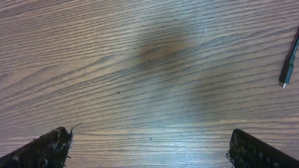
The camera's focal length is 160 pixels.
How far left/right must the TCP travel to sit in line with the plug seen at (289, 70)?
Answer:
Just about 6.7 in to the right.
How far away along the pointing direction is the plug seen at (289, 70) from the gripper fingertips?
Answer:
It's 4.6 in.
